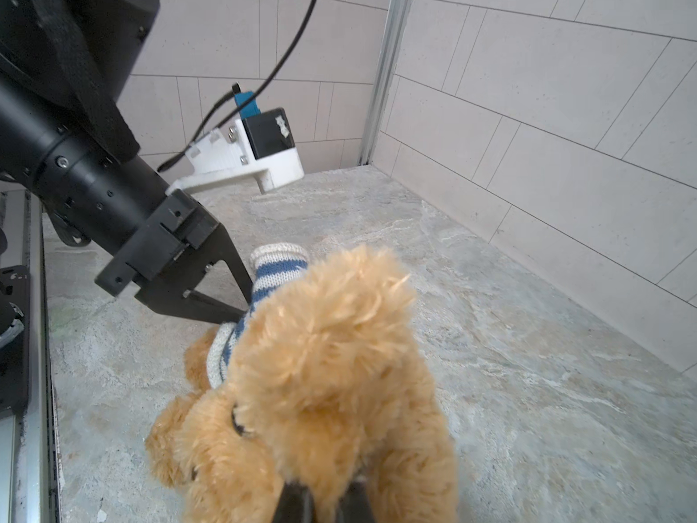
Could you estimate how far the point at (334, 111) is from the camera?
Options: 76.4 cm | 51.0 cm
76.4 cm
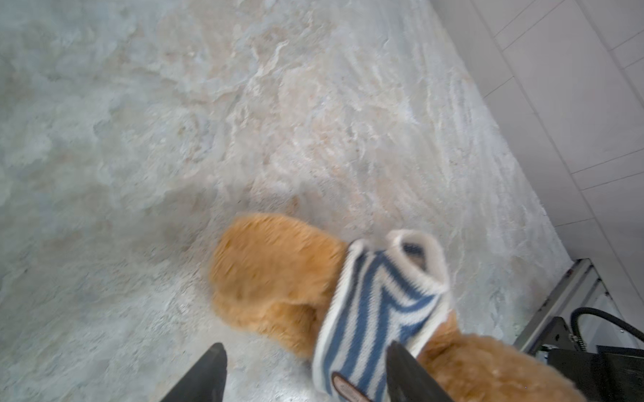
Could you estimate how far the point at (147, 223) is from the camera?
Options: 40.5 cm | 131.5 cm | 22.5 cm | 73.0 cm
22.5 cm
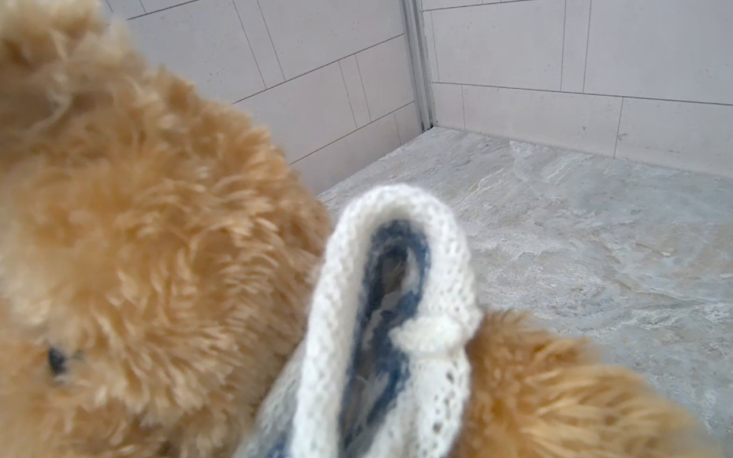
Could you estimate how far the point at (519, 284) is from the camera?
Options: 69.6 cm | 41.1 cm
41.1 cm
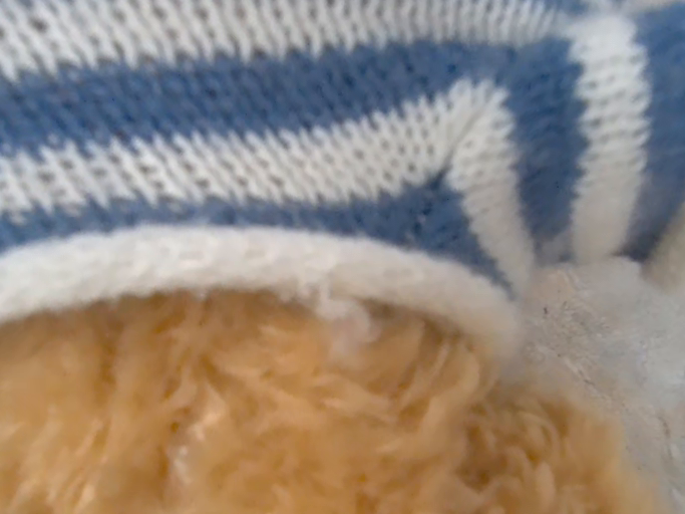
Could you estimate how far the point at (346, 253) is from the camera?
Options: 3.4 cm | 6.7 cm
6.7 cm
